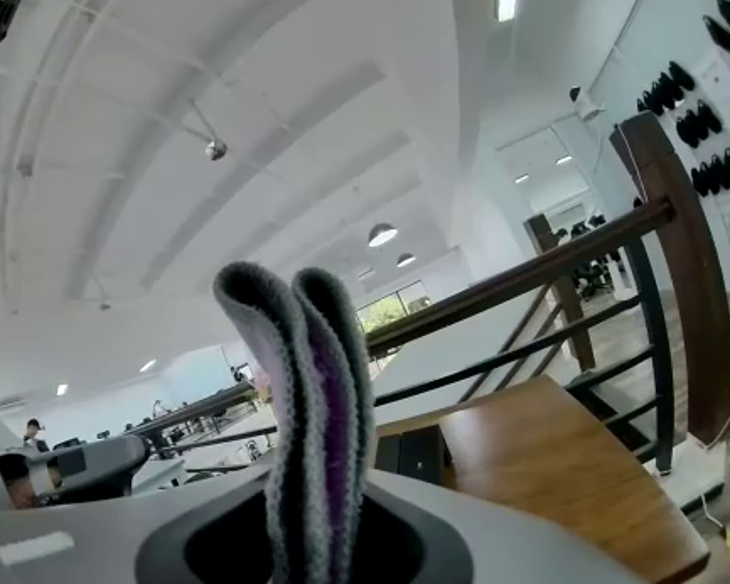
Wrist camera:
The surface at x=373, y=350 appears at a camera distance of 936 mm.
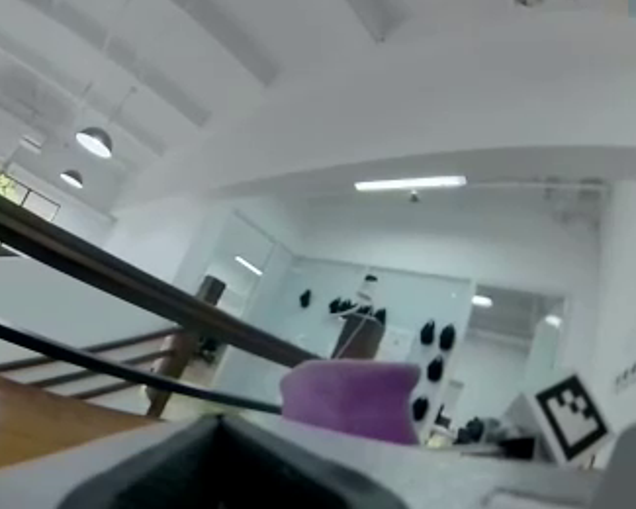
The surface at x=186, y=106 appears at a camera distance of 4182 mm.
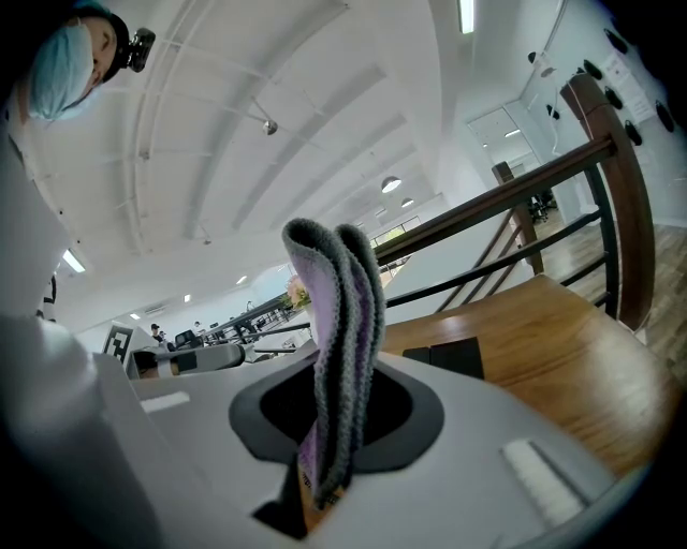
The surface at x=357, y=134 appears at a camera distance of 3418 mm.
